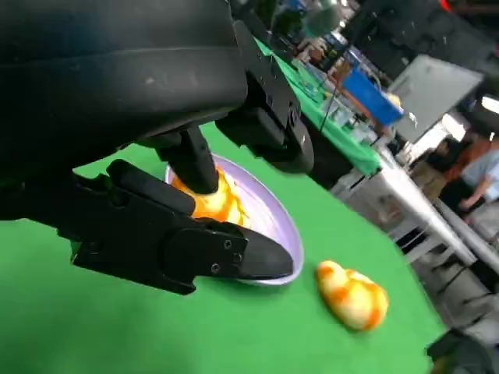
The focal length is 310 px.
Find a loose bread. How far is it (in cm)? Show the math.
Location: (352, 294)
Edges: (316, 274), (383, 320)
Apparent size = √((383 - 316)² + (320 - 274)²) = 81 px
Real size ≈ 9.6 cm
Depth = focal length × real size / apparent size = 310 × 9.6 / 81 = 36.7 cm
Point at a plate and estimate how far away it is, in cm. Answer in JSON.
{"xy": [281, 226], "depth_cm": 42.3}
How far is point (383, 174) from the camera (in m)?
1.057
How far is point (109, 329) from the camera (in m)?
0.198
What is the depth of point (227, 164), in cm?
42.6
